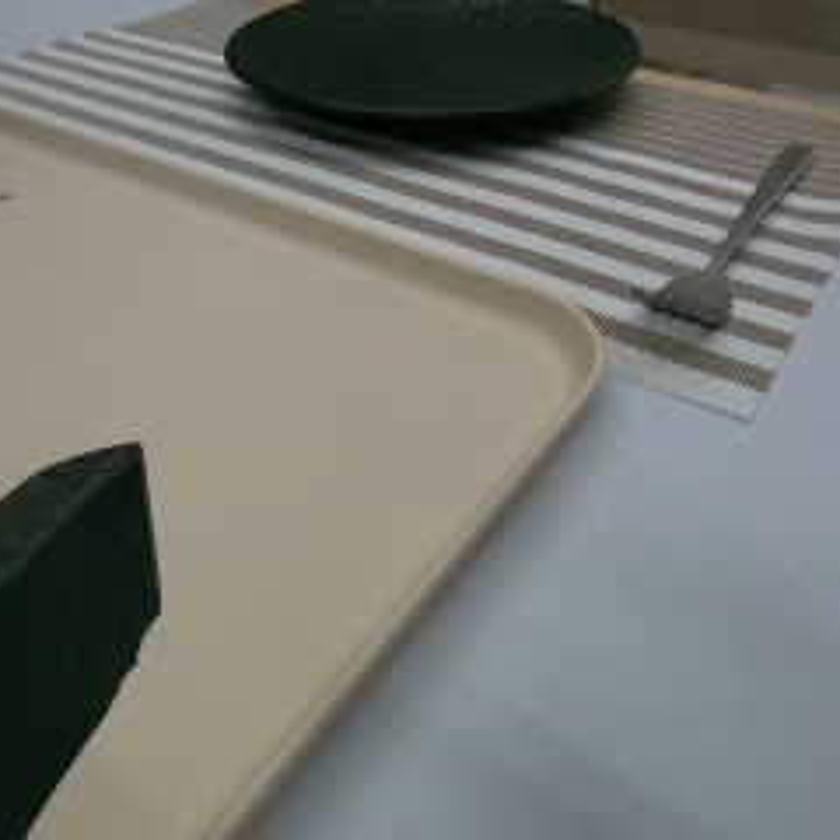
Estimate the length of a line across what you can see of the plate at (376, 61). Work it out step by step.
Actual size ~ 19.6 cm
Opposite edges: (229, 61), (638, 61)
Size in pixels = 638 - 229 = 409 px
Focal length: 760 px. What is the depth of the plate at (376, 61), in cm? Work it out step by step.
Depth = focal length * actual size / size in pixels = 760 * 19.6 / 409 = 36.4 cm
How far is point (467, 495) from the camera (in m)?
0.184
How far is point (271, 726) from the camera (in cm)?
14.2
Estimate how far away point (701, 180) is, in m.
0.318
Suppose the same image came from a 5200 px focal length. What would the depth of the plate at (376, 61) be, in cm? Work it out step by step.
Depth = focal length * actual size / size in pixels = 5200 * 19.6 / 409 = 249.2 cm
